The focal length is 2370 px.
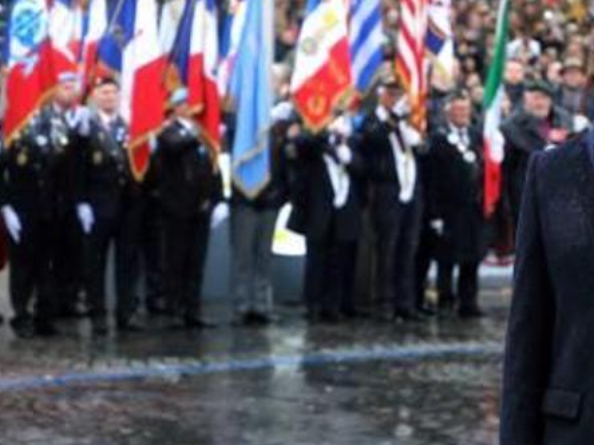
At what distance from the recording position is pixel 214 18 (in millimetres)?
17241

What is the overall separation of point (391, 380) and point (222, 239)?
13.9 ft

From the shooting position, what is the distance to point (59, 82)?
54.6ft

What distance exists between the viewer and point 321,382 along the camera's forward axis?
13843mm

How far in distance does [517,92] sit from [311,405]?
27.0 feet

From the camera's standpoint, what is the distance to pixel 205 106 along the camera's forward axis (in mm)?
16813

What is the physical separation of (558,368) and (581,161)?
17.9 inches

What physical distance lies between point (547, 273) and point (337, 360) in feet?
32.0

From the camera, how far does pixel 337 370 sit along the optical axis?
14.4 metres

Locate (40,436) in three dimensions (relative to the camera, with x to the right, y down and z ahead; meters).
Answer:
(-1.28, 1.07, 11.90)

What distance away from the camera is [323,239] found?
16958 mm

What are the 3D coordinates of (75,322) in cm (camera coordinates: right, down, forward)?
(-157, 71, 1691)

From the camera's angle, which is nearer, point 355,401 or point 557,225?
point 557,225

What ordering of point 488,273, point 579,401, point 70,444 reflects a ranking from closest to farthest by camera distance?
point 579,401, point 70,444, point 488,273

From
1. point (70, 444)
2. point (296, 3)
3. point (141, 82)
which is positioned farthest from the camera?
point (296, 3)

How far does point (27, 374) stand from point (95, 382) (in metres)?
0.51

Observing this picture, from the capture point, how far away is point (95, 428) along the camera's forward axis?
39.9 ft

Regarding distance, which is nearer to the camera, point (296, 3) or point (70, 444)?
point (70, 444)

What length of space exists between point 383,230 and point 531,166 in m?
11.9

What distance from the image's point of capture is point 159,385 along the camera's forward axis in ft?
45.1

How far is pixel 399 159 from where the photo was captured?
17.1 meters

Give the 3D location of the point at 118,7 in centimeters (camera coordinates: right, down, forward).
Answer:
(-130, -156, 1723)

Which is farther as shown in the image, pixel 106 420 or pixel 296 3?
pixel 296 3
